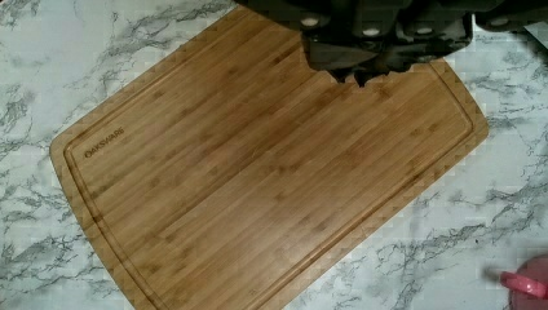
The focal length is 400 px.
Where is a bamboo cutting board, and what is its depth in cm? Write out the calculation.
Position in the image: (259, 168)
Edge pixels: (187, 43), (342, 256)
Apparent size = sqrt((342 - 187)^2 + (256 - 43)^2) = 263 px
Real size ≈ 29.3 cm
Distance from the camera = focal length * real size / apparent size = 400 * 29.3 / 263 = 44.6 cm
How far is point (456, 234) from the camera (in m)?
0.420
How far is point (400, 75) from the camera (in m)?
0.443
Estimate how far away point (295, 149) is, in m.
0.430
